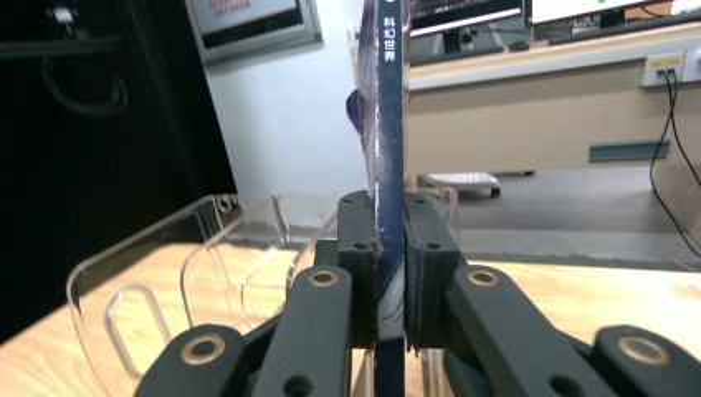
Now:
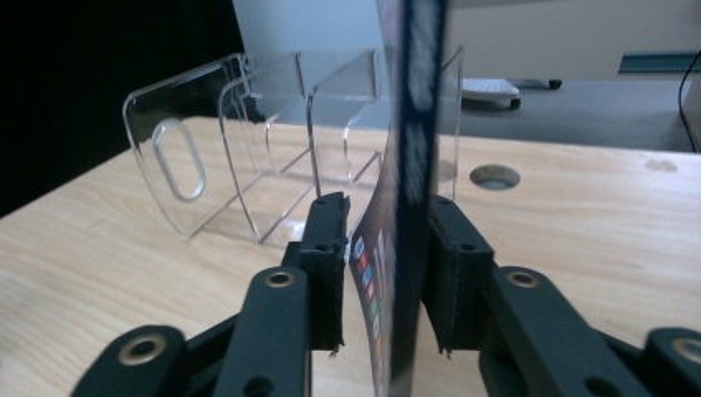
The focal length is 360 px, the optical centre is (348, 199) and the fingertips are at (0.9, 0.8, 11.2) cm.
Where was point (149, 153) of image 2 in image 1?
[97, 322]
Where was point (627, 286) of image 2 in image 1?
out of view
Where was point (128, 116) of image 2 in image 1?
[73, 289]
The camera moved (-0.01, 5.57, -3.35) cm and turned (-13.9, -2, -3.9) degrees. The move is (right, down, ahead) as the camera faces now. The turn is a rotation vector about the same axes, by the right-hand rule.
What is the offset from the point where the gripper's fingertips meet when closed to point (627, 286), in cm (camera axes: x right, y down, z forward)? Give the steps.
In image 1: out of view, so can't triangulate
Estimated depth ~ 24.5 cm
Right of the camera ~ 19.2 cm
Down from the camera ~ 6.0 cm
Offset = (right, down, depth) - fingertips = (19.2, 6.0, 24.5) - (0.9, 0.8, 11.2) = (18.3, 5.2, 13.3) cm
Is that point where the fingertips would close? no
